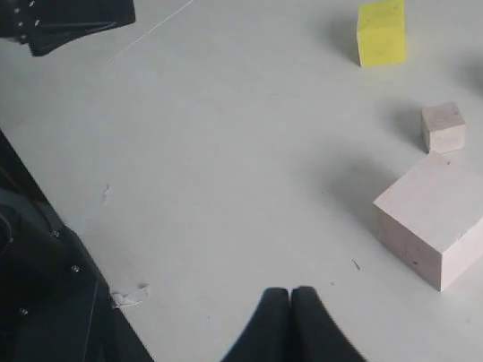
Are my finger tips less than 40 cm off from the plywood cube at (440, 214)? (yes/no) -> Yes.
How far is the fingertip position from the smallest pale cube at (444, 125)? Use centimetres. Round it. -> Roughly 42 cm.
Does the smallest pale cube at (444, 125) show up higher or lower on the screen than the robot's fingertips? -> Higher.
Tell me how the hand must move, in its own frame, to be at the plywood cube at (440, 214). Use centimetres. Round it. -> 13 cm to the right, 7 cm down, 25 cm forward.
